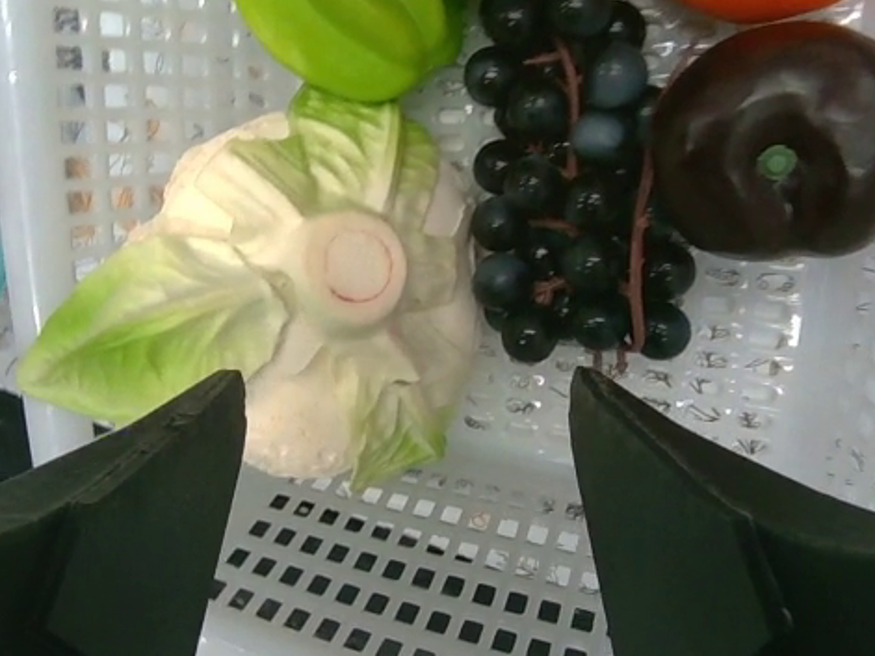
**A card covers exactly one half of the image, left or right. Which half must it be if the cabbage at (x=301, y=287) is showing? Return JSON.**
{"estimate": "right"}

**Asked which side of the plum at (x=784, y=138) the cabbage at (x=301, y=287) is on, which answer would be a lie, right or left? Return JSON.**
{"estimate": "right"}

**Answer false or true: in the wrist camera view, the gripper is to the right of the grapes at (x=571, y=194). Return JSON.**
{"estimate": "false"}

